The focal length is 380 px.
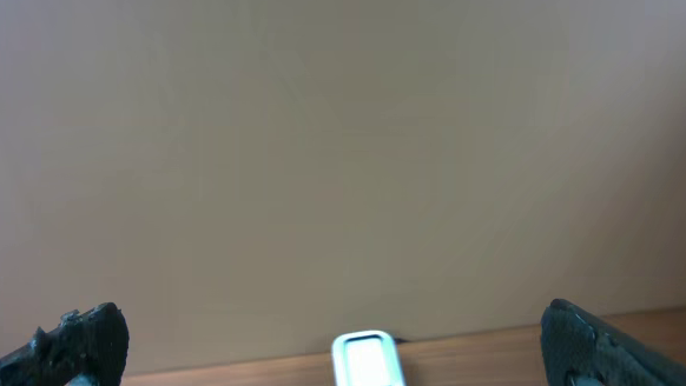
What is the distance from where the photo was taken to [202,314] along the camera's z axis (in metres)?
0.620

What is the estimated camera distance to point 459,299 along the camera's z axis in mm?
654

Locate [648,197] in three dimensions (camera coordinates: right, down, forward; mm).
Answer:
(485, 7, 599)

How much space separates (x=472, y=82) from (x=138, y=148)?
1.448 feet

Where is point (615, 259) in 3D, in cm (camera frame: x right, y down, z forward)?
(46.7, 11.4, 64.8)

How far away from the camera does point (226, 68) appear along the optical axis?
1.515 ft

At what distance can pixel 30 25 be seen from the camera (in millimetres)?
424

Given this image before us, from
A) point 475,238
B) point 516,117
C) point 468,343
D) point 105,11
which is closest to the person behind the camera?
point 105,11

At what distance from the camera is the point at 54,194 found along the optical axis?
511mm

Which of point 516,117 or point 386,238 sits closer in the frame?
point 516,117

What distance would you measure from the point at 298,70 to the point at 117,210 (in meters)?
0.318

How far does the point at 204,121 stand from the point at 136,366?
1.512ft

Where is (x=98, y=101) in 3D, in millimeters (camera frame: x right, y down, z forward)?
(-300, -112, 465)

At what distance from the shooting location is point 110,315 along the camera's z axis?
0.088m

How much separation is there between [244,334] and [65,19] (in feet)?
1.671

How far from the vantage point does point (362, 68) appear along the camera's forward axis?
47.5cm

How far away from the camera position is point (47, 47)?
0.434m

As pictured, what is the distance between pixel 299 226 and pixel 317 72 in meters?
0.222

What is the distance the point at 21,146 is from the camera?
0.480 m

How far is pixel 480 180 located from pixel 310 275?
0.297m

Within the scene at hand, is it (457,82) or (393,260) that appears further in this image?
(393,260)

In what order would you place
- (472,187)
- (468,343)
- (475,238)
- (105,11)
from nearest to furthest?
(105,11), (472,187), (475,238), (468,343)

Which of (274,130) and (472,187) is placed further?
(472,187)
